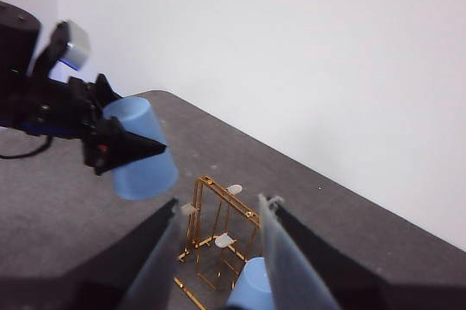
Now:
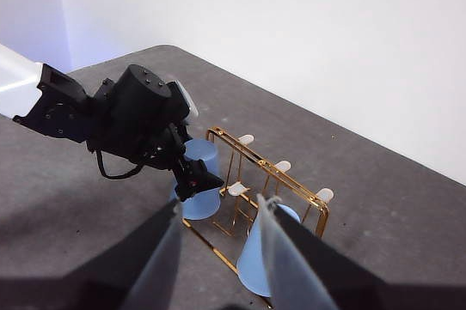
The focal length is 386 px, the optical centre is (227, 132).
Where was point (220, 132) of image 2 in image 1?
[209, 182]
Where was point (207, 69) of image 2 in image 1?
[199, 115]
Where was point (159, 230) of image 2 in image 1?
on the gripper
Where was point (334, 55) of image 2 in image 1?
[321, 109]
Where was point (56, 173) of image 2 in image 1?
[40, 216]
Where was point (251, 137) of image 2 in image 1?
[239, 187]
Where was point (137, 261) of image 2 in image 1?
on the gripper
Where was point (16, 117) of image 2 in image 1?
moved
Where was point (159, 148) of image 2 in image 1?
moved
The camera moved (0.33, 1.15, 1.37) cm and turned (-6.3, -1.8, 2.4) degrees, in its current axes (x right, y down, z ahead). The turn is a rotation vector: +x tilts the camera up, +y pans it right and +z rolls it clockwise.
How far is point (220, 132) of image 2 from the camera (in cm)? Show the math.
Same point in image 1: (209, 182)
Lens distortion: small
Without the rotation = (209, 182) rotated by (6.3, 1.8, -2.4) degrees = (222, 140)
Parallax in y = 140 − 132 = 8 px, too small to triangulate
Depth ≈ 60.5 cm
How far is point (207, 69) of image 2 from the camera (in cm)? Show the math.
Same point in image 1: (199, 115)
Lens distortion: small
Without the rotation = (199, 115) rotated by (6.3, 1.8, -2.4) degrees = (209, 73)
Parallax in y = 73 − 69 = 4 px, too small to triangulate
Depth ≈ 110.3 cm
